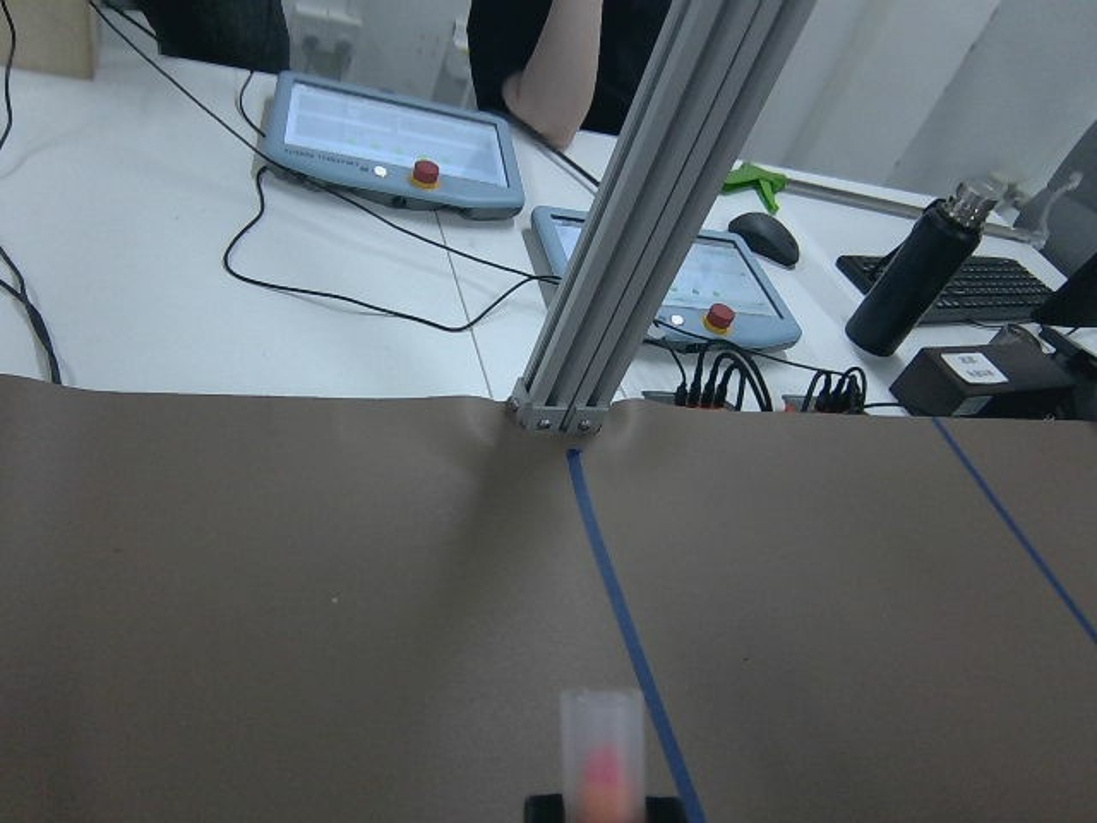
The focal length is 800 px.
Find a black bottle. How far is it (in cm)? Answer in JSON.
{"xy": [947, 232], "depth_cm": 91.4}
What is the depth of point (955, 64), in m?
2.02
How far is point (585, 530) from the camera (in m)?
0.53
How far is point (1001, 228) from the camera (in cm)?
147.1
